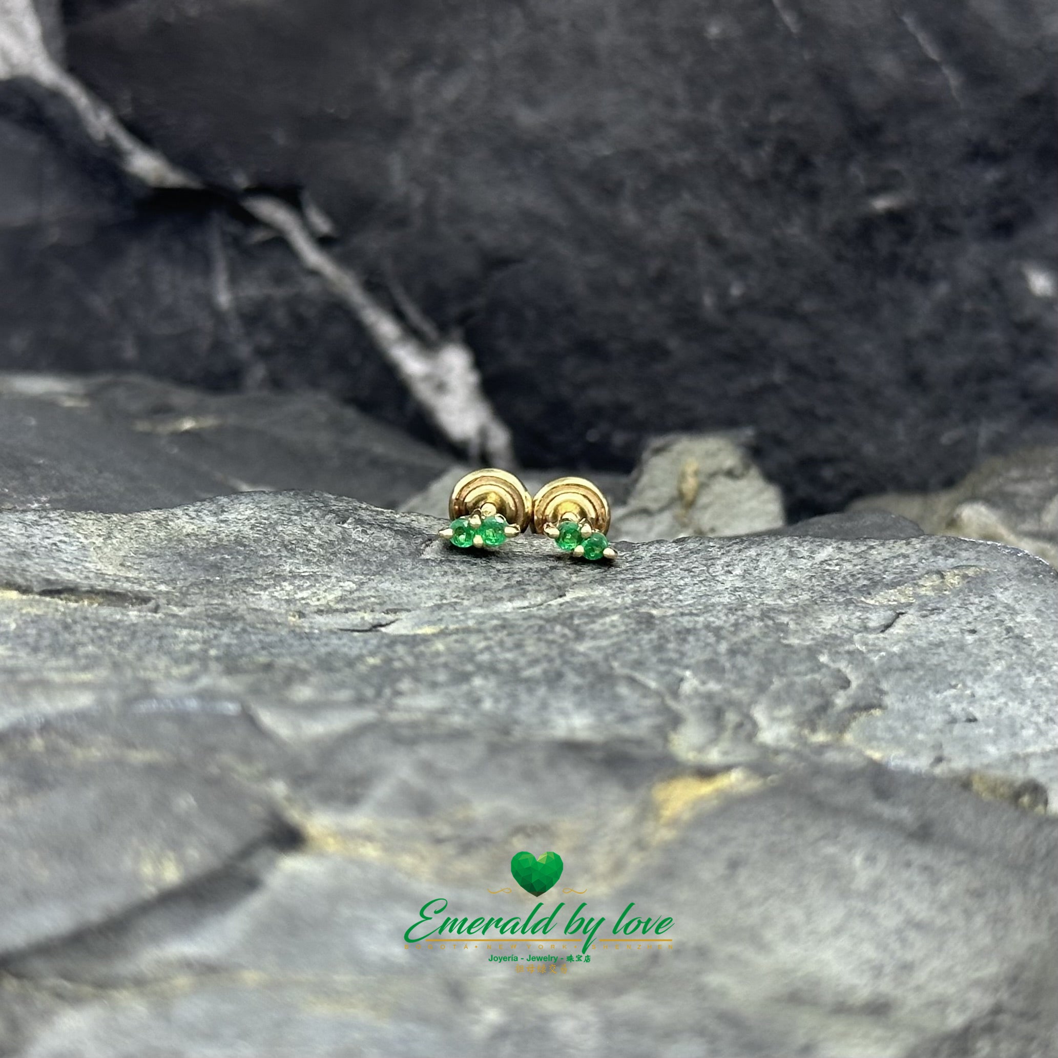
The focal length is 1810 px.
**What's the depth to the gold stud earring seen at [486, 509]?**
Approximately 14.3 centimetres

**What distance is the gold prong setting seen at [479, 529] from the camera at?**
Approximately 13.6 centimetres

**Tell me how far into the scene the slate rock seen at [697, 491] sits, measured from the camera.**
Approximately 16.6 centimetres

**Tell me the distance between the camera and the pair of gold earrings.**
Approximately 14.5 centimetres

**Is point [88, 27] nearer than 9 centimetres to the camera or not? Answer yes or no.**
No

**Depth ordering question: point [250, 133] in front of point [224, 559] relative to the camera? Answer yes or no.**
No

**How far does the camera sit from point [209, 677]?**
Approximately 11.2 centimetres

